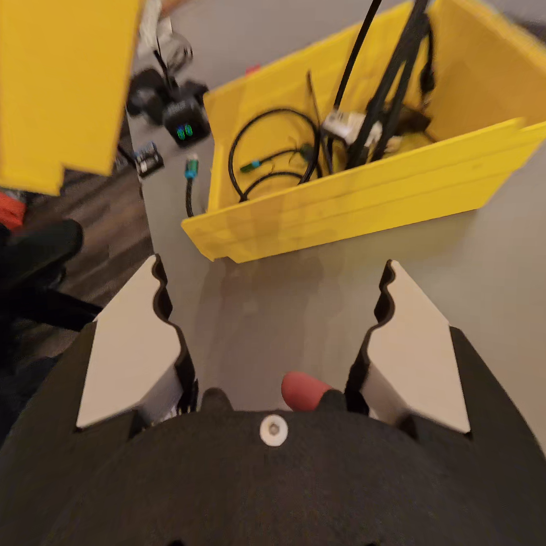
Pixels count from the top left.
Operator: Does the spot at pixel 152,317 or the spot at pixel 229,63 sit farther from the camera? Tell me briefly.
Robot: the spot at pixel 229,63
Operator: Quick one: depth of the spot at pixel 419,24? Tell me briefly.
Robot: I'd estimate 0.130 metres.
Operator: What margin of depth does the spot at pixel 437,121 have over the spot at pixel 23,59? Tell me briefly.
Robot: I'd say 0.163 metres.
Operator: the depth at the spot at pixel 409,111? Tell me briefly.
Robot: The depth is 0.272 metres.
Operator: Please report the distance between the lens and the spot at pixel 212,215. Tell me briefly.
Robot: 0.197 metres, roughly.
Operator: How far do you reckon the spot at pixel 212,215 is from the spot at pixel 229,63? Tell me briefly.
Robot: Approximately 0.663 metres.
